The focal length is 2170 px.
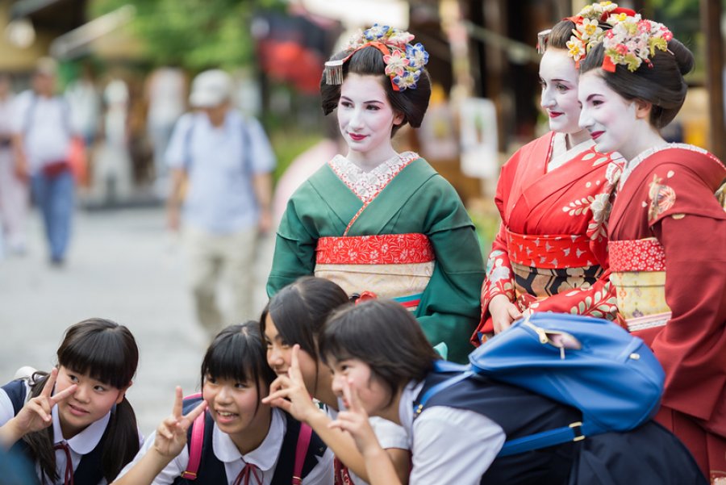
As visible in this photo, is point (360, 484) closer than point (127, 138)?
Yes

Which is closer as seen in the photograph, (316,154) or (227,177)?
(227,177)

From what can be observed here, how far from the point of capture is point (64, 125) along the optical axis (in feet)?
82.7

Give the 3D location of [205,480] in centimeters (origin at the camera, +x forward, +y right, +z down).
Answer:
(674, -49, 74)

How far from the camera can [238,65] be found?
111ft

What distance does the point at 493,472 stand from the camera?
5.69 metres

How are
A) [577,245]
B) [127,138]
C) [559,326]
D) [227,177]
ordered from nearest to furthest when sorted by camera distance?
[559,326]
[577,245]
[227,177]
[127,138]

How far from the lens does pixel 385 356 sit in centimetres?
570

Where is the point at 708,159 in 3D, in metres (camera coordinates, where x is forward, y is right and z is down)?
(6.01, 0.96, -0.23)

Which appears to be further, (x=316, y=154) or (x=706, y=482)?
(x=316, y=154)

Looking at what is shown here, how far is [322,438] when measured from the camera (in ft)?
19.0

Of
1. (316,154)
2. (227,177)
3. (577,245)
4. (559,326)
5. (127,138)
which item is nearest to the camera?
(559,326)

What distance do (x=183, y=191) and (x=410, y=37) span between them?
9614 mm

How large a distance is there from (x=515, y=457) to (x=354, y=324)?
550 millimetres

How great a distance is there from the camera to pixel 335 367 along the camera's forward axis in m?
5.79

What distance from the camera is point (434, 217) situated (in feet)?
23.2

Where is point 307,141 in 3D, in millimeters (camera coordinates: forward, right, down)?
(33969, -866, -1581)

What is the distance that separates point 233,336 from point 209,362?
125 mm

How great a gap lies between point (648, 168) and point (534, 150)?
1171mm

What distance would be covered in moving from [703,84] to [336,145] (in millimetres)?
6571

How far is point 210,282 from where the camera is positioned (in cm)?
1517

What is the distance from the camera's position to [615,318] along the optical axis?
6.42m

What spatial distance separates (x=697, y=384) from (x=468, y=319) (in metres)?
1.52
